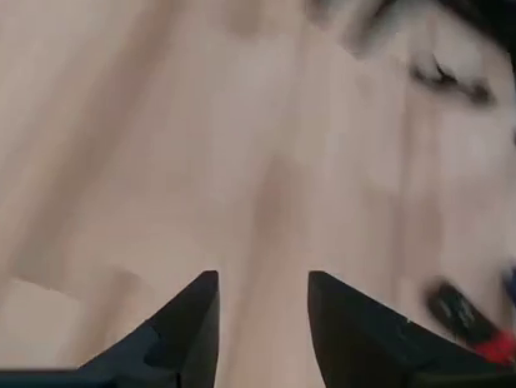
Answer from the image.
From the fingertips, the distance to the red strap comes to 31 cm.
